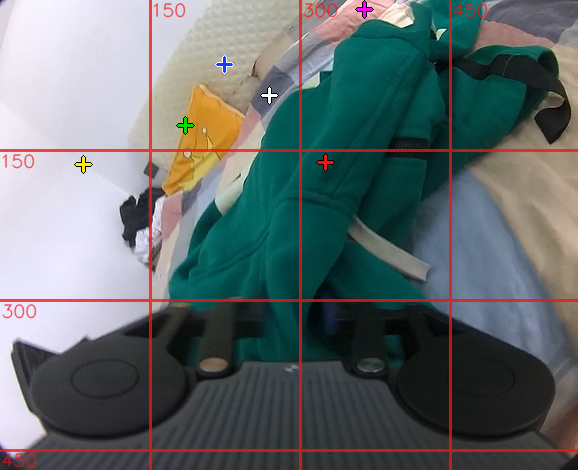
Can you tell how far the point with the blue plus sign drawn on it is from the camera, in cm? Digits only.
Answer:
100.4
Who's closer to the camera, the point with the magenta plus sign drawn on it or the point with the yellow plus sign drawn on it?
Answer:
point with the magenta plus sign drawn on it
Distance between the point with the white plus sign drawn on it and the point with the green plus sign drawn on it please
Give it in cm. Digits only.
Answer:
54.0
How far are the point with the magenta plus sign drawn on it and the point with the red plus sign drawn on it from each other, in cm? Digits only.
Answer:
75.5
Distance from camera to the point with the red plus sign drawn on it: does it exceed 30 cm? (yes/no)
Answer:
No
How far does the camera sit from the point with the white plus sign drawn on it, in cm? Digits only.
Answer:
79.5
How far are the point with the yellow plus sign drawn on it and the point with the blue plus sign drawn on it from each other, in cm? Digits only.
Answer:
129.2
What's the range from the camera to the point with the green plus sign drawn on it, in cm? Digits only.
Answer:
112.3
